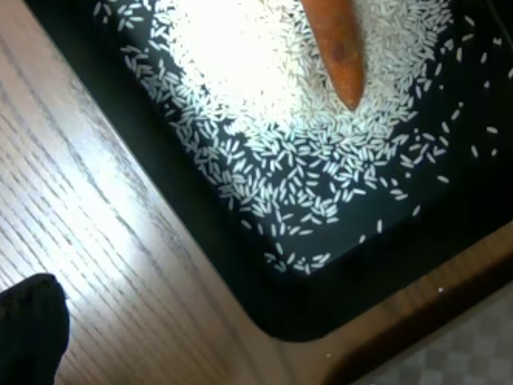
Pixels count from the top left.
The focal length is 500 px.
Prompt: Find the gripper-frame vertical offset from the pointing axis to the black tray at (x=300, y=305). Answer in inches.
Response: Down by 5 inches.

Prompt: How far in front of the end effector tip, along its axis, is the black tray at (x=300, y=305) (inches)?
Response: 5 inches.

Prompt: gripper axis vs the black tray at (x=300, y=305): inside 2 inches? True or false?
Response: False.

